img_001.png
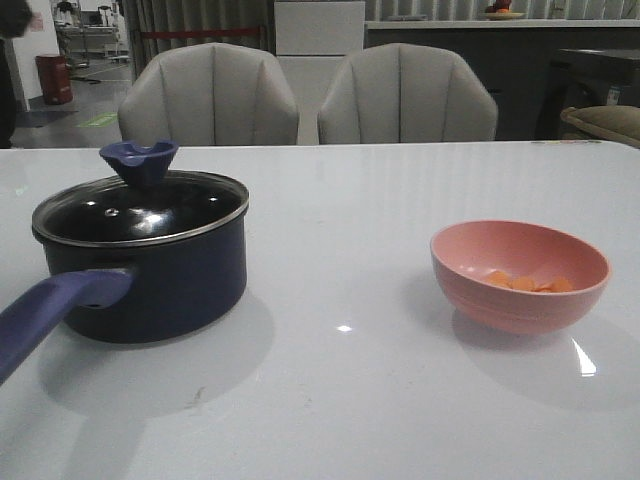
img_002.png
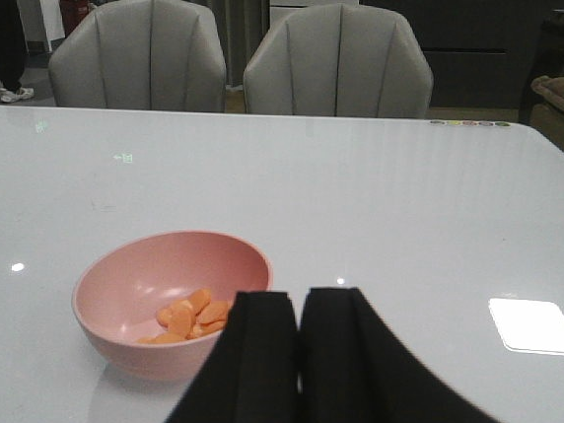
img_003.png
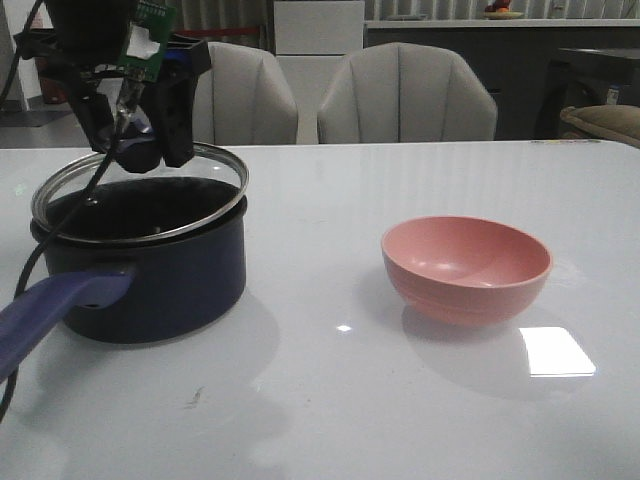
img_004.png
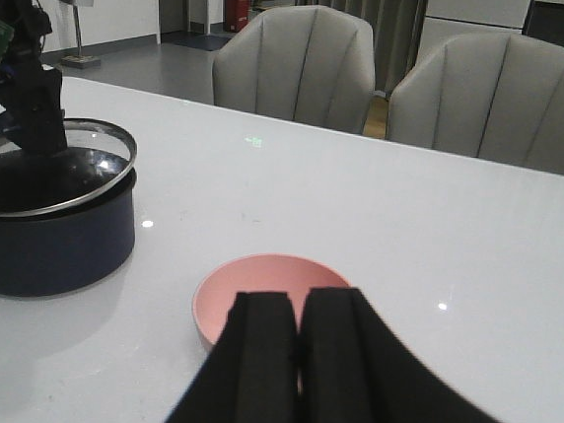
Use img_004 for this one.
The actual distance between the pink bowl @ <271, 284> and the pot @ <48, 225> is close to 19.8 cm.
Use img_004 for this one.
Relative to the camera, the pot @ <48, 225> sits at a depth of 41.8 cm.
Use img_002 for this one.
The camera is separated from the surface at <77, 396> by 32.8 cm.
